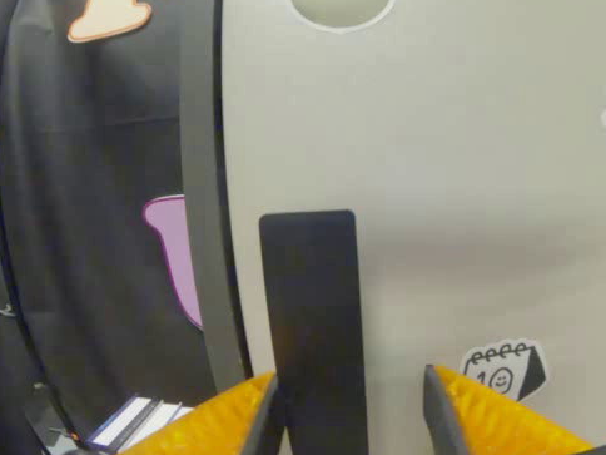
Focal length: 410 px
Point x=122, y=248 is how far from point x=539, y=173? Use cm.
65.0 centimetres.
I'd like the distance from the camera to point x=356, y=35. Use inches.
5.7 inches.
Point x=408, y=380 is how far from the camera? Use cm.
16.1 centimetres.
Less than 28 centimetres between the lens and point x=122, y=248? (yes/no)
No.
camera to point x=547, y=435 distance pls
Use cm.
7.9 centimetres.
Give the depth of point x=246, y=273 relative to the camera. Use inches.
6.6 inches.
